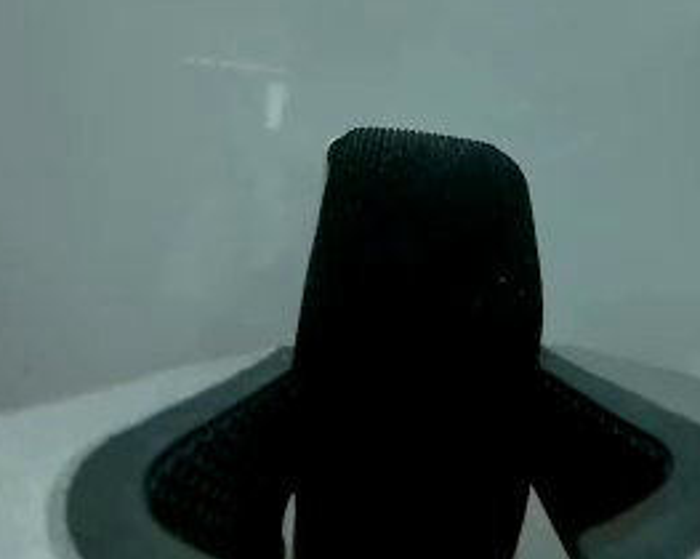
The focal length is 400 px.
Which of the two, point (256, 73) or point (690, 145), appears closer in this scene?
point (256, 73)

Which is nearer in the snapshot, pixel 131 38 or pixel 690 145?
pixel 131 38

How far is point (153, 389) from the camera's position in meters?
0.130

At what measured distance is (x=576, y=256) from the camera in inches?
6.15

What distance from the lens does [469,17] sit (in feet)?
0.491

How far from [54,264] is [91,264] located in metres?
0.013

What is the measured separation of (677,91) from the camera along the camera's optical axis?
0.174 meters

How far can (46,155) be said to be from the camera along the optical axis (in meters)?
0.122

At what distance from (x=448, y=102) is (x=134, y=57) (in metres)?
0.124

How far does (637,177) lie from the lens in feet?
0.539

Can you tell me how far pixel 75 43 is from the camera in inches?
4.80

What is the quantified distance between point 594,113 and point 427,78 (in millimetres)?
90

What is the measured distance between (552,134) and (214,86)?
144mm

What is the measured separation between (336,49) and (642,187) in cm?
16.2

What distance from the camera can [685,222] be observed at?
0.170 meters

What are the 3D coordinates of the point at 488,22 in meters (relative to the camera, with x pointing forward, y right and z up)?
(0.151, 0.063, 0.117)

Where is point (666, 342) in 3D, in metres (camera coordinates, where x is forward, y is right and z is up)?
(0.165, 0.149, -0.040)

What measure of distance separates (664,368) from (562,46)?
0.169m

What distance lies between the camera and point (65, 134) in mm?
123

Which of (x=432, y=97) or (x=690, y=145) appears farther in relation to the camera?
(x=690, y=145)

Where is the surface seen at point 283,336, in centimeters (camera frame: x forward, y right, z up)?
(13.7, -2.2, -1.9)
